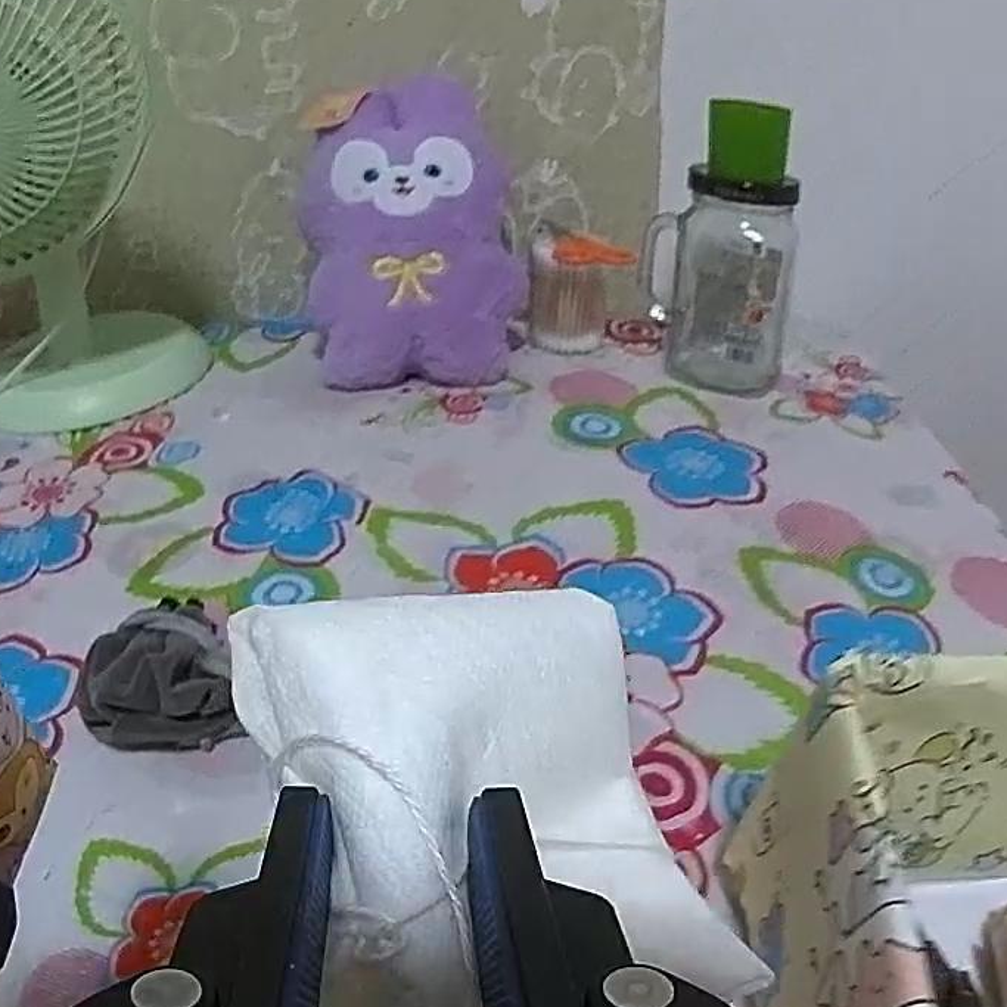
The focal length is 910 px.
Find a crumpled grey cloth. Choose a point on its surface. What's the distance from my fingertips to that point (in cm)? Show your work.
Where the fingertips would meet: at (403, 839), depth ≈ 12.9 cm
Crumpled grey cloth: at (154, 686), depth ≈ 31.0 cm
Forward = object depth − fingertip depth = 31.0 − 12.9 = 18.1 cm
Right of the fingertips ≈ -8.6 cm
Down from the fingertips ≈ -0.2 cm
Distance = √(forward² + right² + down²) = √(18.1² + (-8.6)² + (-0.2)²) = 20.0 cm
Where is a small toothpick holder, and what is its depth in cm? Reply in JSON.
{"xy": [569, 302], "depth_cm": 59.3}
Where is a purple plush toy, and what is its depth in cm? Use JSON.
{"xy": [412, 236], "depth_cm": 53.6}
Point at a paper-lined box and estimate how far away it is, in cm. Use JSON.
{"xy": [876, 804], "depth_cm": 16.7}
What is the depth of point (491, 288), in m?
0.553
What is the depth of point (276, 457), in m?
0.506
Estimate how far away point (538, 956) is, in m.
0.084
